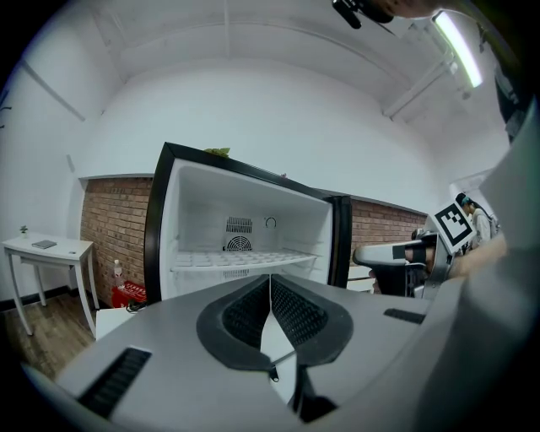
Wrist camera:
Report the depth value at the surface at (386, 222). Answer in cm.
Somewhere near 106.0 cm.

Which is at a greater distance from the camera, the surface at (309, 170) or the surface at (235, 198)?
That's the surface at (309, 170).

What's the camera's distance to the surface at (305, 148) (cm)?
It's about 86.2 cm away.

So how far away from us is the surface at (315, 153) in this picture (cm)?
I'd estimate 86.8 cm.

